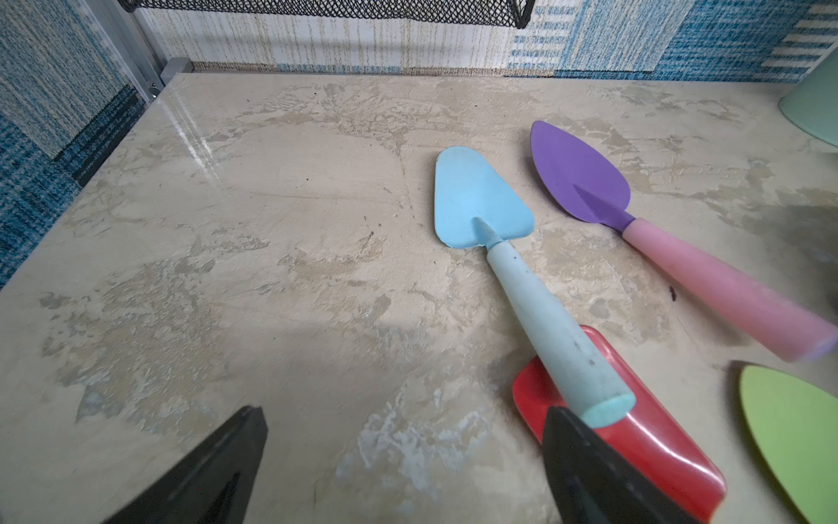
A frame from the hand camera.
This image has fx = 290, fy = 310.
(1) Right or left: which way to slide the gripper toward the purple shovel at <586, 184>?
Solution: right
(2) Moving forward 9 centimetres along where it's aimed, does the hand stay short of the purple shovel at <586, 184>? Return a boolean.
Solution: true
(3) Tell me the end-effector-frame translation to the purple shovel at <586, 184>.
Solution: right by 14.9 centimetres, up by 2.8 centimetres, forward by 17.5 centimetres
